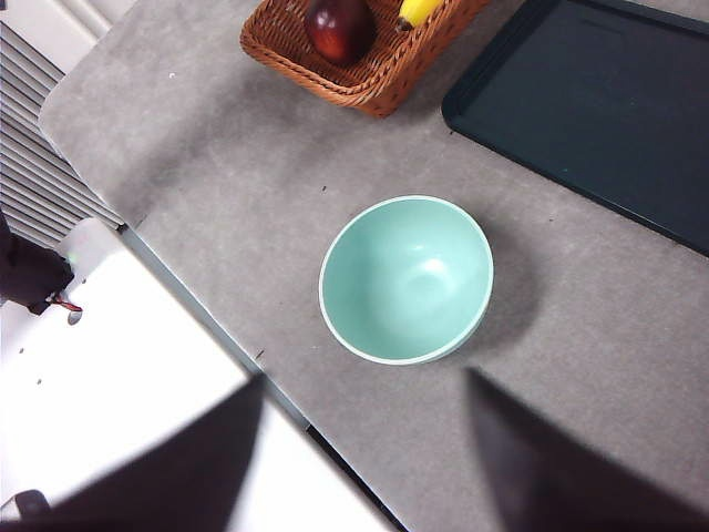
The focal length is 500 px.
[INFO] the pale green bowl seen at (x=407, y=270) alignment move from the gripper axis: 3 cm right, 7 cm down
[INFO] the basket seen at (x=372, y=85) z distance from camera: 40 cm
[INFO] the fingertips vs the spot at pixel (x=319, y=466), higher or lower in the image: higher
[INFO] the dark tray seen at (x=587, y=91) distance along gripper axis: 31 cm
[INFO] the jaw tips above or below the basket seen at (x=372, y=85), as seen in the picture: below
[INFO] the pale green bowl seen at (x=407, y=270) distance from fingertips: 26 cm
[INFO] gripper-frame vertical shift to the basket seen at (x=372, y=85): 6 cm up
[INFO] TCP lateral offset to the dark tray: 17 cm right
